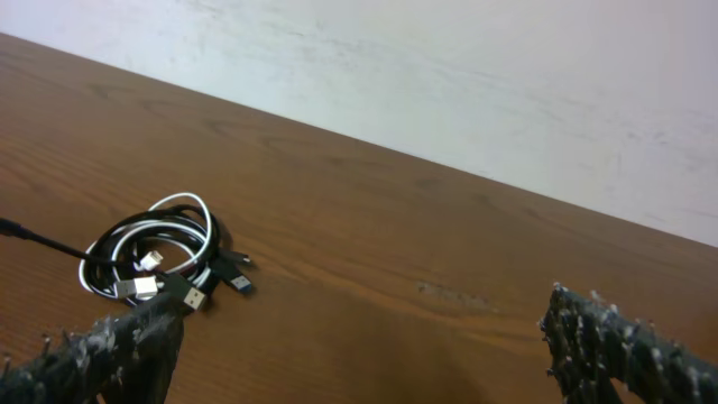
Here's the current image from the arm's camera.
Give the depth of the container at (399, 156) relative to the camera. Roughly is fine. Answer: I can't find the container in this picture.
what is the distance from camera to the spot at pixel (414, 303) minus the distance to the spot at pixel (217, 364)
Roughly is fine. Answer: 0.09m
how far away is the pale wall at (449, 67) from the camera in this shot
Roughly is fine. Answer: 0.53m
